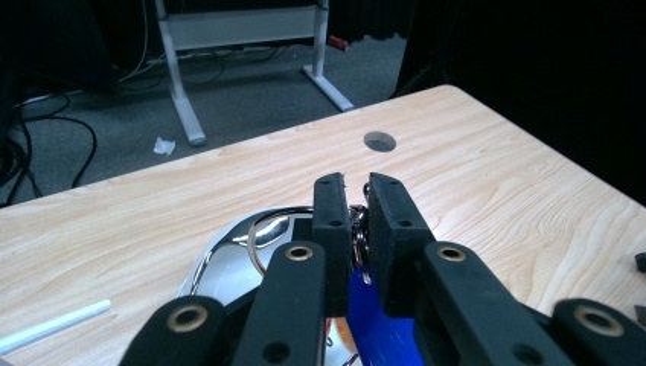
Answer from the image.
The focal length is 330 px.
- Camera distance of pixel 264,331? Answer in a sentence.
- From the lens, pixel 264,331 is about 51 mm away.
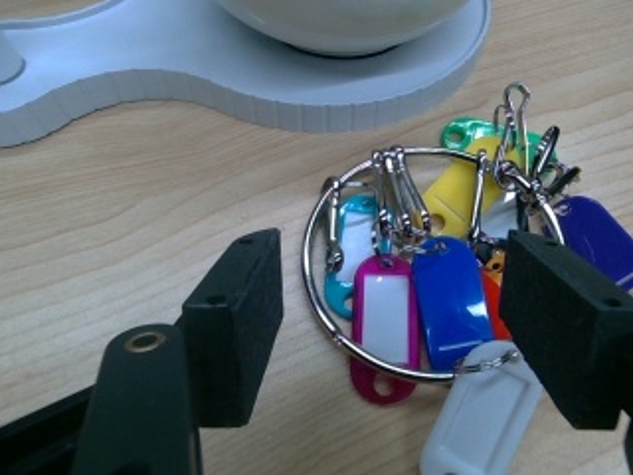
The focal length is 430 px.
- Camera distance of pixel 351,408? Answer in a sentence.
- From the lens, pixel 351,408 is about 190 mm away.
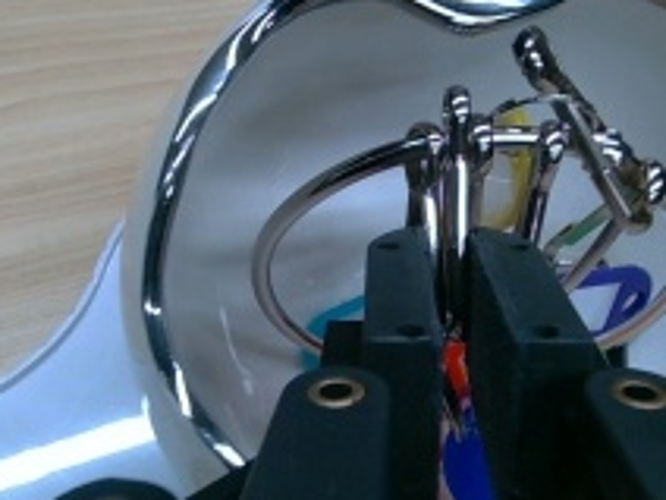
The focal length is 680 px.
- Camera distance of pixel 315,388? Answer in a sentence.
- From the lens, pixel 315,388 is about 71 mm away.
